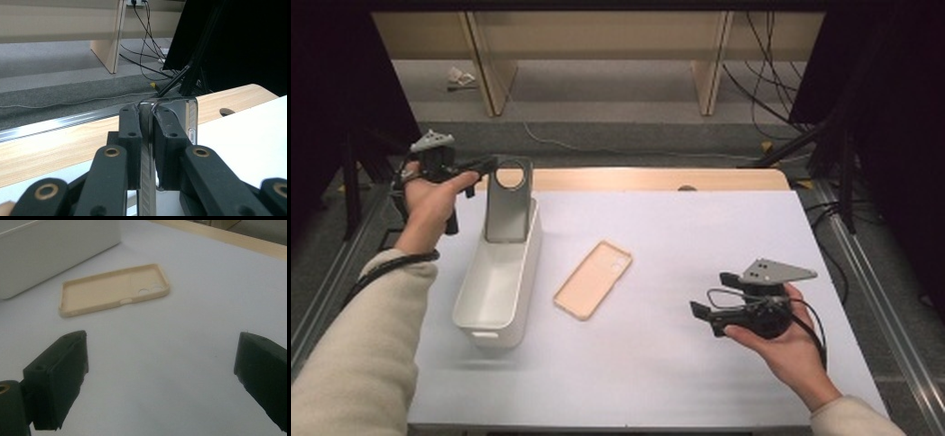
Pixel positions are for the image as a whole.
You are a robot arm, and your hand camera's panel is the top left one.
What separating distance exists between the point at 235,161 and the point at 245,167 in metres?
0.018

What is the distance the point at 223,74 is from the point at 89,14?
3.395ft

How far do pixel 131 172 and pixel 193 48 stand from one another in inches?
60.56

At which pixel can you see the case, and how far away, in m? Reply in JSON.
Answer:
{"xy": [146, 135], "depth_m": 0.102}

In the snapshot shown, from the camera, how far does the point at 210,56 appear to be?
4.789 feet

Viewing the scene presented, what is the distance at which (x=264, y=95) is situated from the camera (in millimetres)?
626

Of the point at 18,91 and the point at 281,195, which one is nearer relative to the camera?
the point at 281,195

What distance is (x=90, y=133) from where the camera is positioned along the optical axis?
36.9 cm

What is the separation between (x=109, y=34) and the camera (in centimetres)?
154.9

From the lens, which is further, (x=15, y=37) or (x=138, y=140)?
(x=15, y=37)

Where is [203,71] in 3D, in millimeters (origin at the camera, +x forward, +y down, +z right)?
(1523, -277, 450)

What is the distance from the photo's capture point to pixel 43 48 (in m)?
1.921

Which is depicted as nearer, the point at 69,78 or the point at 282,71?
the point at 282,71

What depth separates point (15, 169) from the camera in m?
0.285

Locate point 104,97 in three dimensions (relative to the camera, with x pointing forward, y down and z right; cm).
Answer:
(150.4, -8.1, -30.7)

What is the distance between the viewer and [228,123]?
0.446 m

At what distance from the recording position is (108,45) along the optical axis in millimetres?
1727

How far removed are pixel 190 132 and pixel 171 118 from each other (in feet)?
0.150
